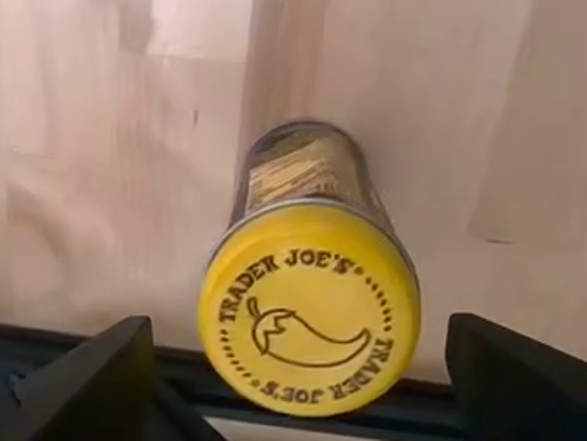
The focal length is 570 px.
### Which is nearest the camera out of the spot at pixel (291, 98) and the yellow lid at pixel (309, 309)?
The yellow lid at pixel (309, 309) is closer.

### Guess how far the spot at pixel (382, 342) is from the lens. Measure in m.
About 0.122 metres.

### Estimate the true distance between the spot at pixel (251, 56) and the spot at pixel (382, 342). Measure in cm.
approx 12.4 centimetres

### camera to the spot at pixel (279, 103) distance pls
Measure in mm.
Around 211 millimetres.

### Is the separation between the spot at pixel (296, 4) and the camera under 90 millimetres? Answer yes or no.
No.

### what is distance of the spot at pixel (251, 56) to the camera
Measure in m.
I'd estimate 0.205 metres.

